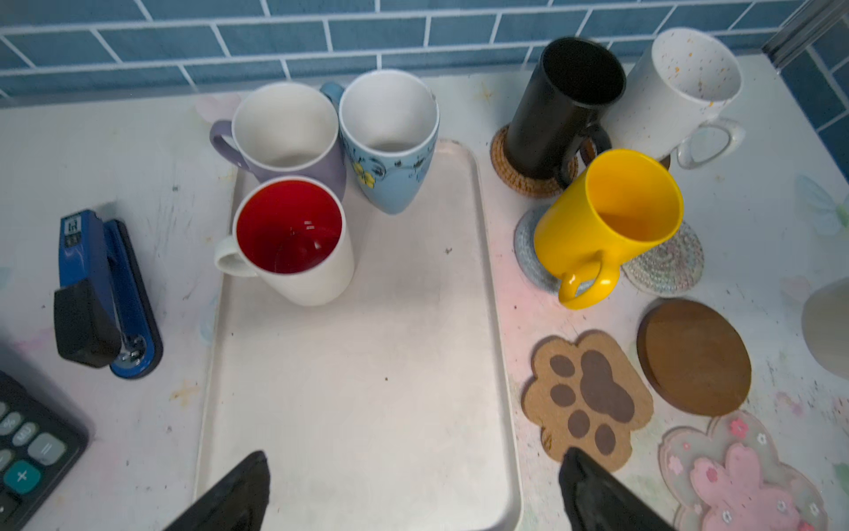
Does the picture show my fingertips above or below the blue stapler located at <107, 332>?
below

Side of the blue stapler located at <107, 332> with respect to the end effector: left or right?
left

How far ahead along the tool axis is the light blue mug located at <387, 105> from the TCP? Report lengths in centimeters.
25.7 cm

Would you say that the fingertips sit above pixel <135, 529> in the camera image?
yes

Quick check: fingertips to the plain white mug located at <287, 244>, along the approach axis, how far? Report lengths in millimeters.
233 mm

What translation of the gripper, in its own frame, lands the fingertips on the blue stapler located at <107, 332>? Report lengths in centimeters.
left: 24.1 cm; down: 4.6 cm; forward: 14.0 cm

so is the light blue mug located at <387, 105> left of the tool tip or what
yes

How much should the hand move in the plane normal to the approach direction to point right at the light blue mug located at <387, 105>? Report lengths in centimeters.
left: 2.0 cm; up: 10.6 cm

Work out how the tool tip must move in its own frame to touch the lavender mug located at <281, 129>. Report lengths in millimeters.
left: 128 mm; up: 88 mm; forward: 273 mm

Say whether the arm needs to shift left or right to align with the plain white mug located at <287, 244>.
left

